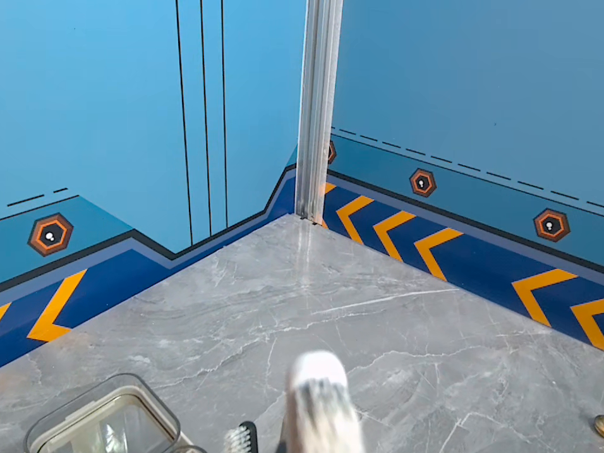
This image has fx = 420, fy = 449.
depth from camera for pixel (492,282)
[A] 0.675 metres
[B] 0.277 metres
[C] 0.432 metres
[A] 0.675 metres

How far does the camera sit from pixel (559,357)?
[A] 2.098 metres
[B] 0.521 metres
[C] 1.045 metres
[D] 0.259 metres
[B] 0.521 metres

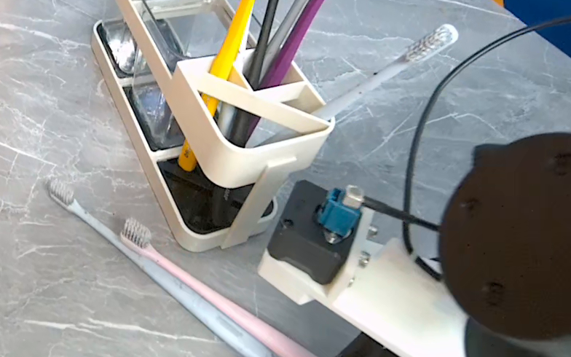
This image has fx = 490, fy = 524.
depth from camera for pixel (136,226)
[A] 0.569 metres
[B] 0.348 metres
[B] 0.348 metres

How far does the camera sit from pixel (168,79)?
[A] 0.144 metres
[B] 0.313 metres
[B] 0.313 metres

